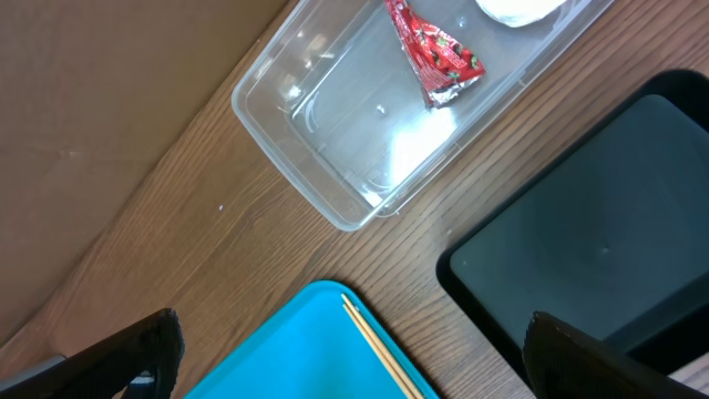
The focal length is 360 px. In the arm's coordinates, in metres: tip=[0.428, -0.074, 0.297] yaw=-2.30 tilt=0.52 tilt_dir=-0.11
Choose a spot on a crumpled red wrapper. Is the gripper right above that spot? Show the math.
Crumpled red wrapper: pixel (435, 54)
Going straight down, the gripper lands at: (443, 226)
Gap right in the image ≈ -0.007 m
Gap up in the image ≈ 0.182 m
Image right, in the arm's axes = (cos(yaw), sin(yaw)) = (cos(-2.30), sin(-2.30)) = (-0.666, -0.746)
Image up, in the arm's axes = (-sin(yaw), cos(yaw)) = (0.746, -0.666)
Move = gap right × image right + gap up × image up = -0.007 × (-0.666, -0.746) + 0.182 × (0.746, -0.666) = (0.140, -0.116) m
Goal = tip + move = (0.428, -0.074) + (0.140, -0.116) = (0.568, -0.190) m
Length of the move = √(0.140² + (-0.116)²) = 0.182 m
Lined up (within 0.02 m)? 0.182 ≥ 0.02, so no
